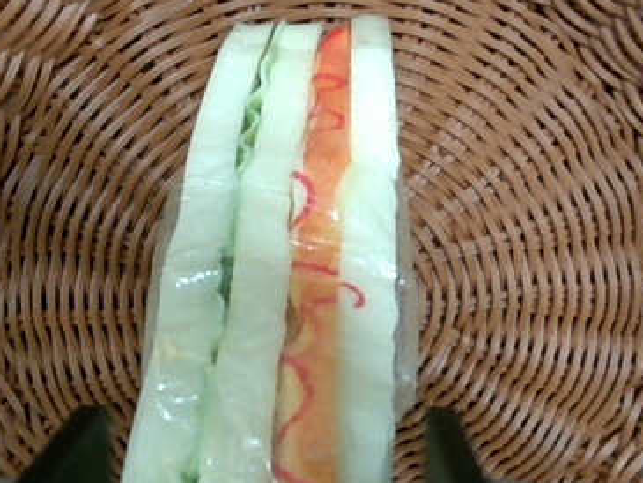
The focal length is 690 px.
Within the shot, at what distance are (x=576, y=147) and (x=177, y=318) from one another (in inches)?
5.58

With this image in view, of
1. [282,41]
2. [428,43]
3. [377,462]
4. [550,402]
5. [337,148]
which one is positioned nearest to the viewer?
[377,462]

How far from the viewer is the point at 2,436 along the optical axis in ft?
0.725

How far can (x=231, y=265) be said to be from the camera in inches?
5.57

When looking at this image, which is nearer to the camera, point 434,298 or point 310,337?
point 310,337

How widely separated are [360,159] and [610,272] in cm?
11.3

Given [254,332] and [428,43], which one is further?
[428,43]

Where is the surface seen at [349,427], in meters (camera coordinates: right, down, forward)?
(0.005, 0.034, 0.127)

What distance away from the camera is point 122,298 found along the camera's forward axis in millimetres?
221

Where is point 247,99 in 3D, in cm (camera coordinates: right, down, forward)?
(-1.8, -3.5, 16.6)

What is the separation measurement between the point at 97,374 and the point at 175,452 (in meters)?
0.116

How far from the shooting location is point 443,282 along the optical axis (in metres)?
0.222

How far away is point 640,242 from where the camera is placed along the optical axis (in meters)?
0.223

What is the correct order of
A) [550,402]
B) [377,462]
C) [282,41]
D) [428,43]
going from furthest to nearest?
[550,402], [428,43], [282,41], [377,462]

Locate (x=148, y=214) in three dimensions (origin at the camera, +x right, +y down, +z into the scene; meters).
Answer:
(-0.054, -0.009, 0.215)

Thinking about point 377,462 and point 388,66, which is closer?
point 377,462

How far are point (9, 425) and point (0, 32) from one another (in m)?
0.124

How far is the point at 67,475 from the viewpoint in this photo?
13.0 cm

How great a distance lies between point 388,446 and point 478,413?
111mm

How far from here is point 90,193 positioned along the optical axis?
21.3cm

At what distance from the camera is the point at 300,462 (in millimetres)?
122

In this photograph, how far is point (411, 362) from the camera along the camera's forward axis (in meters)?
0.151
